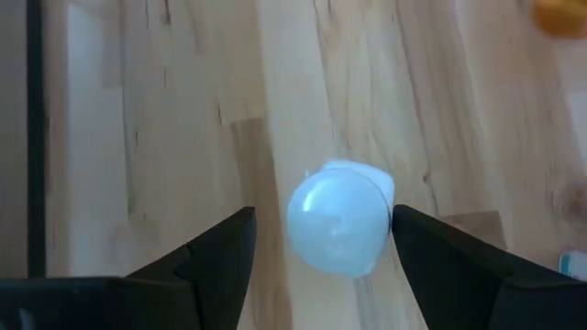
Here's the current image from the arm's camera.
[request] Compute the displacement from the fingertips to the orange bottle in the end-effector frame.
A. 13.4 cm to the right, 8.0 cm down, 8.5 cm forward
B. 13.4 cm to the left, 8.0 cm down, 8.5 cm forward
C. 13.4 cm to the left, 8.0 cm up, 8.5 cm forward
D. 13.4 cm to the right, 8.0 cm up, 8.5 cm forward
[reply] D
